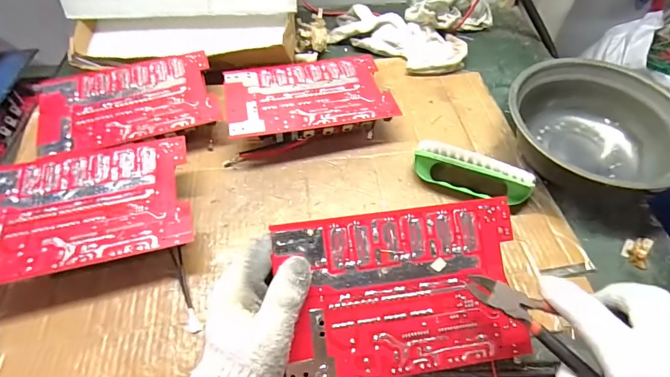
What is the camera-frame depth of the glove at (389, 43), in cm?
56.7
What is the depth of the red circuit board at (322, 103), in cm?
47.9
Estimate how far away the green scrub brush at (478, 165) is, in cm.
40.1
